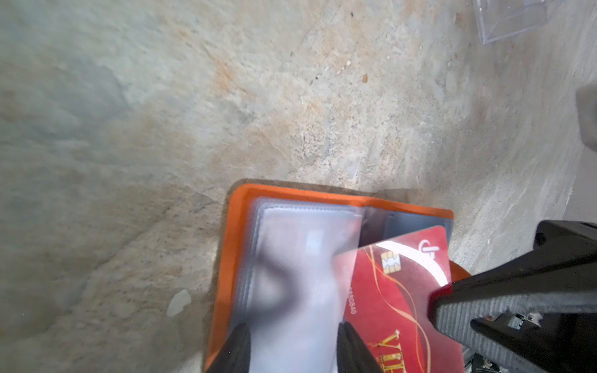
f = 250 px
Prompt: How far from the camera would you say the point at x=149, y=126 is?
(A) 11.3 centimeters (B) 4.5 centimeters (C) 7.2 centimeters
Response: C

Prompt: need distance the point at x=511, y=180 to the point at x=204, y=360
(A) 32.8 centimeters (B) 11.9 centimeters (C) 19.8 centimeters
Response: A

Prompt: The point at x=53, y=148 is how far from the camera?
(A) 6.1 centimeters (B) 3.0 centimeters
Response: A

Prompt: Depth of the point at x=89, y=93 from the viewer?
(A) 6.3 centimeters (B) 43.8 centimeters (C) 23.0 centimeters (D) 12.0 centimeters
Response: A

Prompt: The point at x=524, y=333 and the point at x=204, y=360: which is further from the camera?
(A) the point at x=524, y=333 (B) the point at x=204, y=360
Response: A

Prompt: I'd like the distance from the camera to the point at x=409, y=152.
(A) 26.6 centimeters (B) 15.1 centimeters (C) 46.9 centimeters (D) 82.6 centimeters
Response: B

